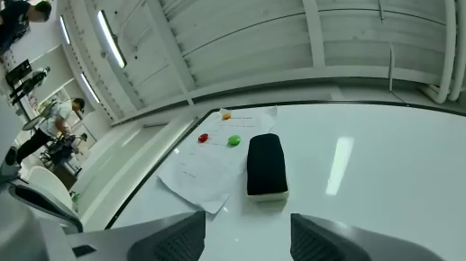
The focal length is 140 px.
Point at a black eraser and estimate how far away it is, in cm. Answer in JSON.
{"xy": [265, 166], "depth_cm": 17.9}
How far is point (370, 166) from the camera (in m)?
0.156
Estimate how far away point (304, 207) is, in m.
0.151
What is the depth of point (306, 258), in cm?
6.2
